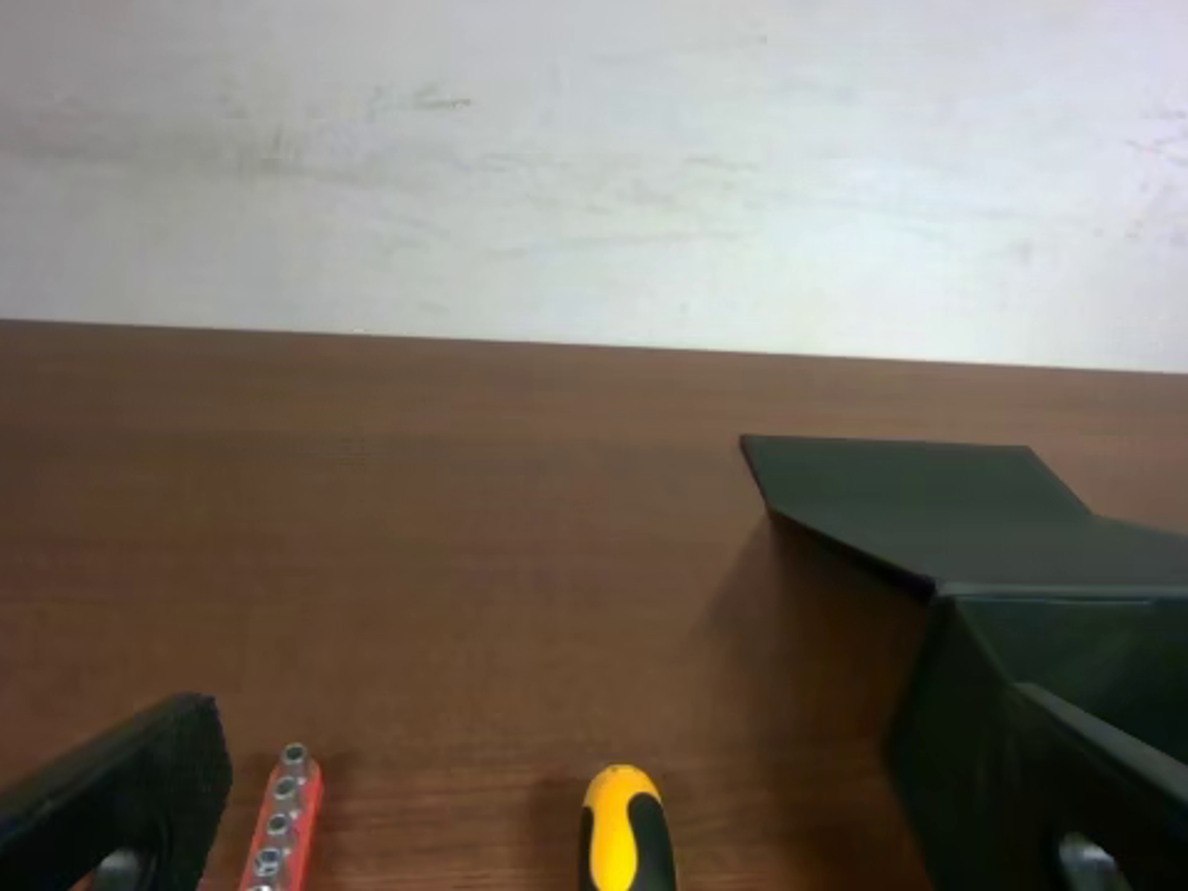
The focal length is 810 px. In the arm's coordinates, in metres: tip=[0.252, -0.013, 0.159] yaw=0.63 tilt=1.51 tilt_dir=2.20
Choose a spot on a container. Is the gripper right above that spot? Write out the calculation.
Container: at (1166, 669)
Going straight down, the gripper lands: below the image
Error right in the image ≈ 0.221 m
Error up in the image ≈ 0.152 m
Image right, in the arm's axes = (cos(yaw), sin(yaw)) = (cos(0.63), sin(0.63)) = (0.808, 0.589)
Image up, in the arm's axes = (-sin(yaw), cos(yaw)) = (-0.589, 0.808)
Move = error right × image right + error up × image up = 0.221 × (0.808, 0.589) + 0.152 × (-0.589, 0.808) = (0.089, 0.253) m
New position = tip + move = (0.252, -0.013) + (0.089, 0.253) = (0.341, 0.240) m
Length of the move = √(0.089² + 0.253²) = 0.268 m
Lined up (within 0.02 m)? 0.268 ≥ 0.02, so no
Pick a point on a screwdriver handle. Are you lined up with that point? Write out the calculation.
Screwdriver handle: at (622, 832)
Going straight down, the gripper lands: below the image
Error right in the image ≈ 0.018 m
Error up in the image ≈ 0.084 m
Image right, in the arm's axes = (cos(yaw), sin(yaw)) = (cos(0.63), sin(0.63)) = (0.808, 0.589)
Image up, in the arm's axes = (-sin(yaw), cos(yaw)) = (-0.589, 0.808)
Move = error right × image right + error up × image up = 0.018 × (0.808, 0.589) + 0.084 × (-0.589, 0.808) = (-0.035, 0.078) m
New position = tip + move = (0.252, -0.013) + (-0.035, 0.078) = (0.217, 0.065) m
Length of the move = √((-0.035)² + 0.078²) = 0.085 m
Lined up (within 0.02 m)? 0.085 ≥ 0.02, so no
